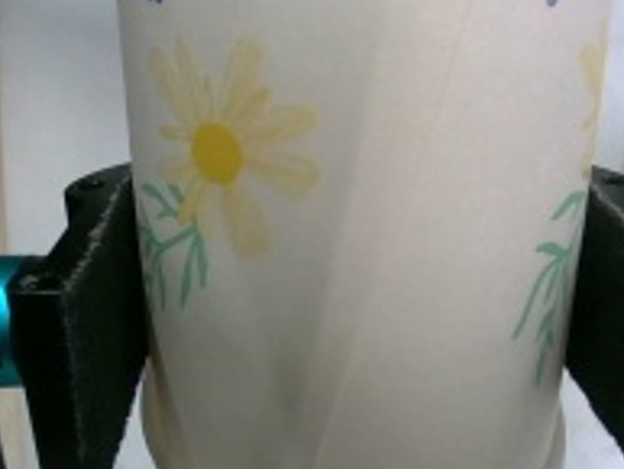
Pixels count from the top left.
Seen from the camera, of the spot at (x=580, y=318) and the white paper cup at (x=350, y=189) the further one is the spot at (x=580, y=318).
Comparing how far the spot at (x=612, y=160) and the spot at (x=389, y=283) are from the camera, the nearer is the spot at (x=389, y=283).
The spot at (x=134, y=289) is at a depth of 95 millimeters.
The distance from the camera to the spot at (x=105, y=292) is 84 millimeters.
Looking through the camera, the spot at (x=489, y=134) is about 73 millimeters away.
Relative to the camera, the spot at (x=580, y=72) sits at a depth of 78 millimeters.
